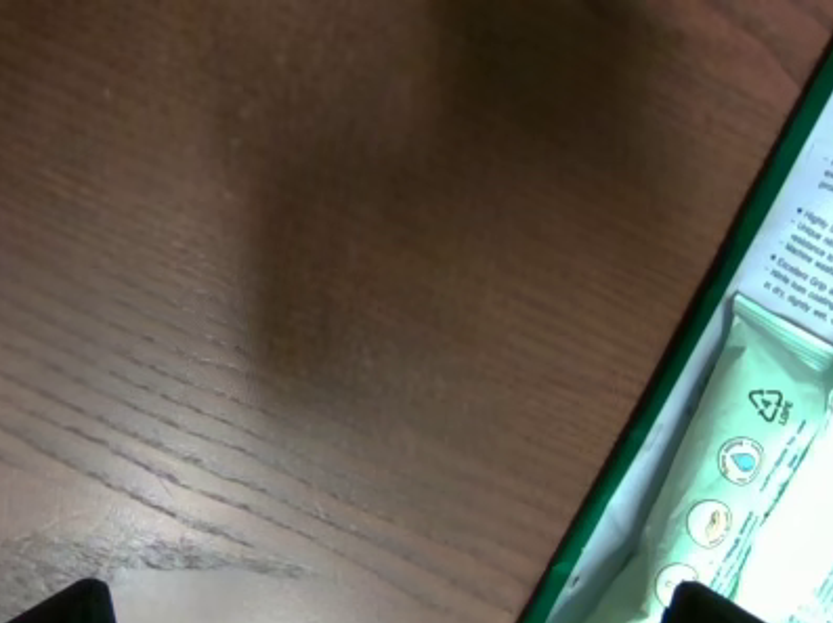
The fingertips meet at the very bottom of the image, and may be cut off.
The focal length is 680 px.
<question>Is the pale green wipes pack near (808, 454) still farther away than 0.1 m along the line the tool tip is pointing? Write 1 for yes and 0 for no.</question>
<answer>0</answer>
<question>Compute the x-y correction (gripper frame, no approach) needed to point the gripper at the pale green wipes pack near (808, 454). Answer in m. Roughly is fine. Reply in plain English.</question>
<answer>The gripper should go 0.12 m to the right and 0.03 m down.</answer>
